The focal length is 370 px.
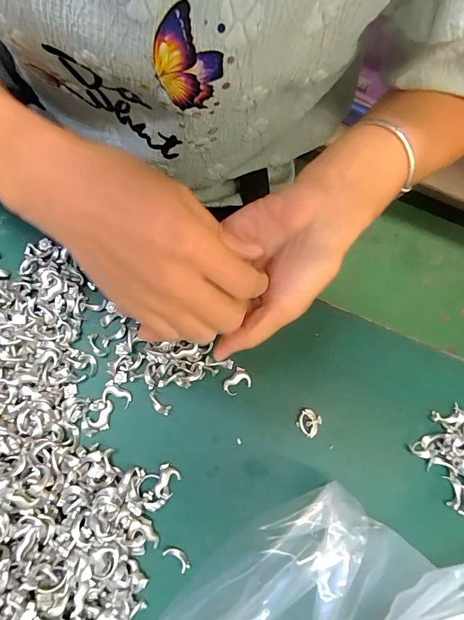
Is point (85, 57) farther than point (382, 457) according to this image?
No

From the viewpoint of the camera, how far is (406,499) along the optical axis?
0.844ft

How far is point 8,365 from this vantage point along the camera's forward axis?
0.263m

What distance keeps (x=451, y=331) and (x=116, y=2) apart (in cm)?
101.5

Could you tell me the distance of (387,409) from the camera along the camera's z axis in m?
0.269

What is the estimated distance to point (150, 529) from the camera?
247mm

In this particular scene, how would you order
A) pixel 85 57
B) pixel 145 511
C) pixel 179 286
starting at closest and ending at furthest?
1. pixel 179 286
2. pixel 85 57
3. pixel 145 511

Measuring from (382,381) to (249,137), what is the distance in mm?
213

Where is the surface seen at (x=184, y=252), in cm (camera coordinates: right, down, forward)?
(-2.2, -2.6, 17.3)

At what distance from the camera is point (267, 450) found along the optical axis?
26.3cm

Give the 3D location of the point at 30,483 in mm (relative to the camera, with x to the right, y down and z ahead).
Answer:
(-124, 107, 230)

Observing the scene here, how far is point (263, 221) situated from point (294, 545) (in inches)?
7.62

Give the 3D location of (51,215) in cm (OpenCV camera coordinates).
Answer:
(-8.9, -4.6, 18.4)

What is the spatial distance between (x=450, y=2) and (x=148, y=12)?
0.153 m

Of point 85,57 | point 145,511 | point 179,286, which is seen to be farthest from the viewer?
point 145,511

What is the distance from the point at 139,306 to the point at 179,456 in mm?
121

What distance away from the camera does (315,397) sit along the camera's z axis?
0.887 feet

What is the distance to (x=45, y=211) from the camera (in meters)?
0.185

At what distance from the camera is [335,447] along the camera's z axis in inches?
10.32

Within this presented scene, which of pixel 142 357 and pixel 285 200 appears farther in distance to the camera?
pixel 142 357

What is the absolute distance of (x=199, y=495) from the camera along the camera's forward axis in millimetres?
257

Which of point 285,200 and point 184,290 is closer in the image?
point 184,290
